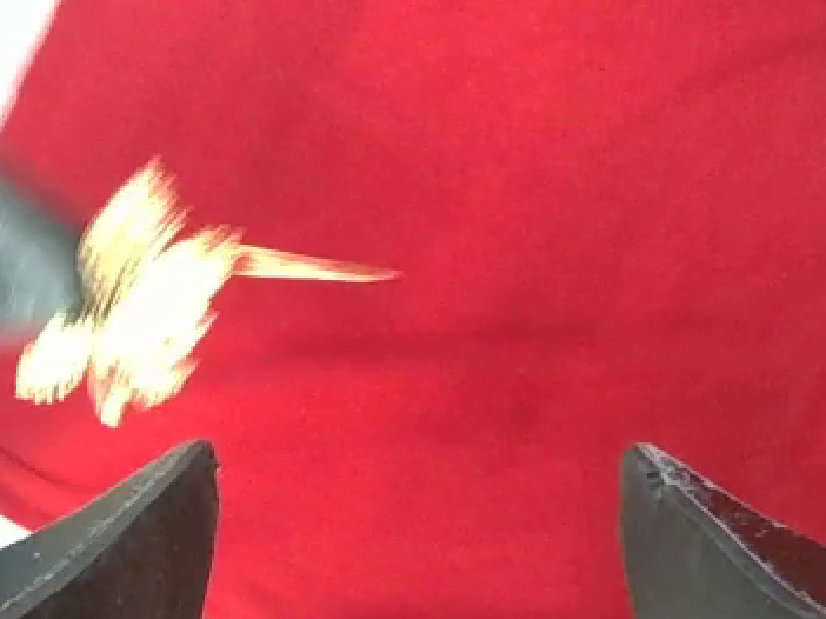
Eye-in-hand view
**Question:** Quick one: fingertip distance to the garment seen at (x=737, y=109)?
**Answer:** Around 0.223 m.

